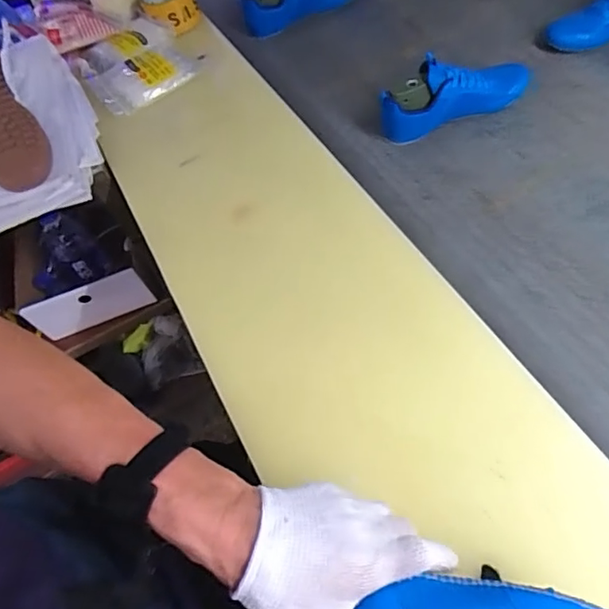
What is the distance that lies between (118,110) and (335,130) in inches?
13.07

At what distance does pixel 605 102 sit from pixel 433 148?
10.84 inches

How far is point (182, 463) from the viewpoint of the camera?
0.364 meters

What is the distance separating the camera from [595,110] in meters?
0.743

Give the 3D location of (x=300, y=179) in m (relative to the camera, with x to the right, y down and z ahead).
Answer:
(-0.003, -0.158, 0.648)

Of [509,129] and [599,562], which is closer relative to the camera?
[599,562]

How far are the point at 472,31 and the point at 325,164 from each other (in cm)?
47.7

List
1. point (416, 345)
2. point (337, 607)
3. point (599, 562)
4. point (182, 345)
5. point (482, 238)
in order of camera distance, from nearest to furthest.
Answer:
point (337, 607) < point (599, 562) < point (416, 345) < point (482, 238) < point (182, 345)

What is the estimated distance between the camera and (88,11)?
955mm

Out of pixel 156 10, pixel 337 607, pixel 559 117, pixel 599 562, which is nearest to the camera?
pixel 337 607

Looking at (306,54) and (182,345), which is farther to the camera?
(182,345)

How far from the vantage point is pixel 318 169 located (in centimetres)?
64.1

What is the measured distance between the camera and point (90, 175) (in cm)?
73.9

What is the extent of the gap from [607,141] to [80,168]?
2.435 feet

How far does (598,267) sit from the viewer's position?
1.986 ft

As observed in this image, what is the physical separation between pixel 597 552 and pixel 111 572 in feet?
1.203

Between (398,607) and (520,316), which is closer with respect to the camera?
(398,607)

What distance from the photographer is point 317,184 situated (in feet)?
2.090

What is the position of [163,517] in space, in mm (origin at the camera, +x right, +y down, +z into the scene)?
(-87, 132, 345)

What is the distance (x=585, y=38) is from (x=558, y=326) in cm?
54.2

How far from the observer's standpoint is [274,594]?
1.112 ft

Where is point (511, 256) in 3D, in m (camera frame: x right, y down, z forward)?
(0.255, -0.060, 0.631)

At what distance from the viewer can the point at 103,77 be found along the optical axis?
82.8 cm
